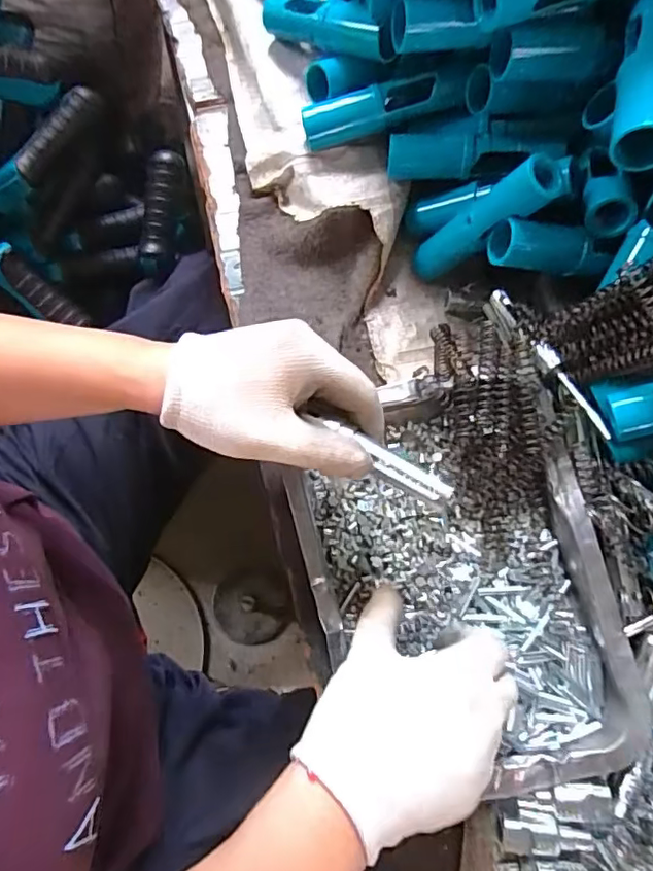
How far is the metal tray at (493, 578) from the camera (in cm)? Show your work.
Edges: (392, 386), (533, 793)
Real size ≈ 28.1 cm
Size in the image = √((533 − 392)² + (793 − 386)²) = 431 px
Focal length ≈ 570 px
Depth = focal length × real size ÷ size in the image = 570 × 28.1 ÷ 431 = 37.2 cm
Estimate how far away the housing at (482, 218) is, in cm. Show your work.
Edges: (413, 267), (563, 164)
Real size ≈ 12.7 cm
Size in the image = √((563 − 413)² + (267 − 164)²) = 182 px
Depth = focal length × real size ÷ size in the image = 570 × 12.7 ÷ 182 = 39.8 cm
